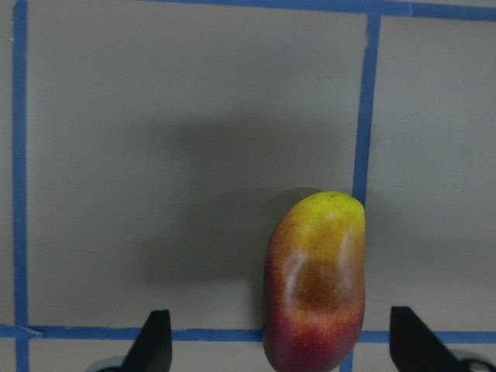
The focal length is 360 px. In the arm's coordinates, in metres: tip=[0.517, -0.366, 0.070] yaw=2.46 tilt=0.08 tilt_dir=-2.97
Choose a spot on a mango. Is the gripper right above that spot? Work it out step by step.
Mango: at (314, 275)
Spot straight below the gripper: (264, 268)
Error right in the image ≈ 0.029 m
Error up in the image ≈ -0.001 m
Image right, in the arm's axes = (cos(yaw), sin(yaw)) = (cos(2.46), sin(2.46)) = (-0.777, 0.630)
Image up, in the arm's axes = (-sin(yaw), cos(yaw)) = (-0.630, -0.777)
Move = error right × image right + error up × image up = 0.029 × (-0.777, 0.630) + (-0.001) × (-0.630, -0.777) = (-0.022, 0.019) m
Target = tip + move = (0.517, -0.366) + (-0.022, 0.019) = (0.495, -0.347) m
Length of the move = √((-0.022)² + 0.019²) = 0.029 m
Lined up (within 0.02 m)? 0.029 ≥ 0.02, so no
